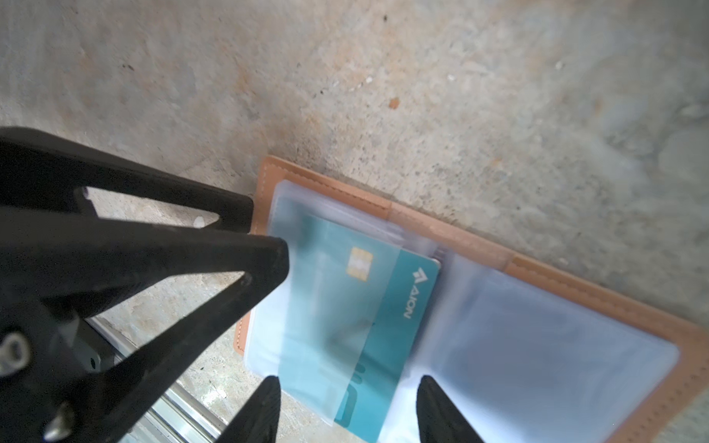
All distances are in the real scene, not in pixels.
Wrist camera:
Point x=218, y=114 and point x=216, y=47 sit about 1.0 inches from each other.
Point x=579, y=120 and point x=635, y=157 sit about 0.7 inches from each other.
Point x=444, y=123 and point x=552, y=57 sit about 1.2 inches from each other.
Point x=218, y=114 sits 4.9 inches from the camera.
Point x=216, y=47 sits 4.7 inches from the camera.
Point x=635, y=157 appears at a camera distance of 3.0 inches.
